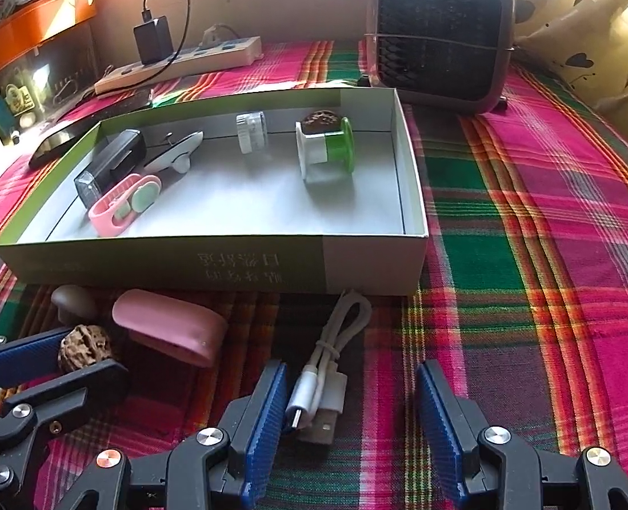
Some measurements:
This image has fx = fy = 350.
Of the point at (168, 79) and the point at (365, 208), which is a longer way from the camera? The point at (168, 79)
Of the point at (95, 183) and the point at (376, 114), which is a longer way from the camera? The point at (376, 114)
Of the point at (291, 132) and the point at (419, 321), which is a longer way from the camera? The point at (291, 132)
